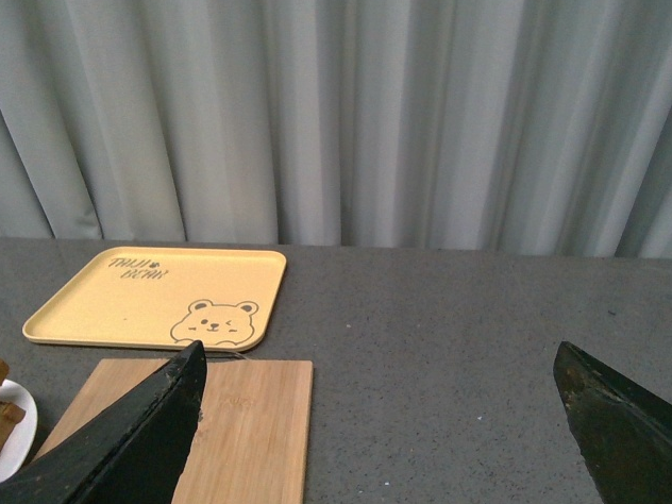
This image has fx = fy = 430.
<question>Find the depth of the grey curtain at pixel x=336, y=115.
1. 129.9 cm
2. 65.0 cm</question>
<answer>2</answer>
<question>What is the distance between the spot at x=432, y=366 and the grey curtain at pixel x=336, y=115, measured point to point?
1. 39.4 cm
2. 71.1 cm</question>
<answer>1</answer>
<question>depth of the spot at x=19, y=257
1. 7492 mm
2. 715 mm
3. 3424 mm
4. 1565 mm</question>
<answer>2</answer>
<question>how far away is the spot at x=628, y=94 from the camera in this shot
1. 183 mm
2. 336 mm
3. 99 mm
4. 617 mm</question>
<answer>4</answer>
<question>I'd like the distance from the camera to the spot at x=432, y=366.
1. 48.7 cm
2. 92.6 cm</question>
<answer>1</answer>
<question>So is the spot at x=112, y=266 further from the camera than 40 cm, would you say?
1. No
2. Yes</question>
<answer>2</answer>
